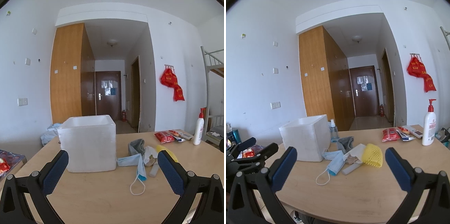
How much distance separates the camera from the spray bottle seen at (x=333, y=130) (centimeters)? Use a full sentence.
Along the camera's viewing axis, the spray bottle seen at (x=333, y=130) is 55.8cm out.
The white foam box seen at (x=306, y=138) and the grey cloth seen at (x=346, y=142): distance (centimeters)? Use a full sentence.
Between the white foam box seen at (x=306, y=138) and the grey cloth seen at (x=346, y=142), the distance is 16.8cm.
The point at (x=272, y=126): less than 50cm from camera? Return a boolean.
false
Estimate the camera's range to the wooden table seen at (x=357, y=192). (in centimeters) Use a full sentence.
Relative to the camera, the wooden table seen at (x=357, y=192) sits at a depth of 20.9cm.
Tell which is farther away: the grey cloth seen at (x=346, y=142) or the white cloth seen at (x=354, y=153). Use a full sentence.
Comparing how far the grey cloth seen at (x=346, y=142) and the white cloth seen at (x=354, y=153) are from the camera, the farther is the grey cloth.
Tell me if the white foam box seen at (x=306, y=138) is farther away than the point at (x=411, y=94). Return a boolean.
false
